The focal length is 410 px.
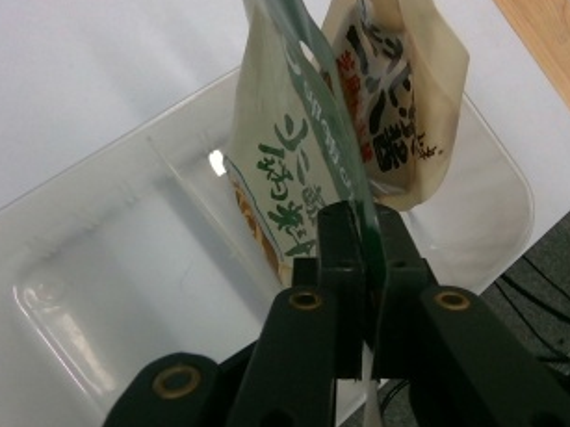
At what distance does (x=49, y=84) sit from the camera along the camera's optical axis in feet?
0.77

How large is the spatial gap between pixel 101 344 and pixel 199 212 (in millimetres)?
86

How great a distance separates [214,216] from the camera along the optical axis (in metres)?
0.24

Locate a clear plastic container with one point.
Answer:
(67, 266)

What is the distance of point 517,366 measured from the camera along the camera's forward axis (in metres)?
0.05

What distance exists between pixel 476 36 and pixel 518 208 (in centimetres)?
16.8

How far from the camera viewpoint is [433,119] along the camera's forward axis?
0.10 metres

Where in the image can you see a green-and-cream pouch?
(286, 169)

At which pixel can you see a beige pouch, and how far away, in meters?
[398,90], 0.132 meters

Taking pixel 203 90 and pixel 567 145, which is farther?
pixel 567 145

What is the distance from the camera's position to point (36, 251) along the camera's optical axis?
223 mm

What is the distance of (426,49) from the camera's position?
0.10m

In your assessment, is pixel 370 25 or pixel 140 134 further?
pixel 140 134

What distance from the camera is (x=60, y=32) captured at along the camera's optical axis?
240mm

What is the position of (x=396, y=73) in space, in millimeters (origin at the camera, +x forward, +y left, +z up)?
(133, -38, 47)

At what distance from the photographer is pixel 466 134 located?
180 mm

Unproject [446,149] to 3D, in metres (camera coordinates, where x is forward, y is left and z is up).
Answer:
(0.108, -0.045, 0.018)

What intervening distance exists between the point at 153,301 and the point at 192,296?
21mm

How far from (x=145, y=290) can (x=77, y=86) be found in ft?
0.40

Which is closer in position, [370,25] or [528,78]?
[370,25]
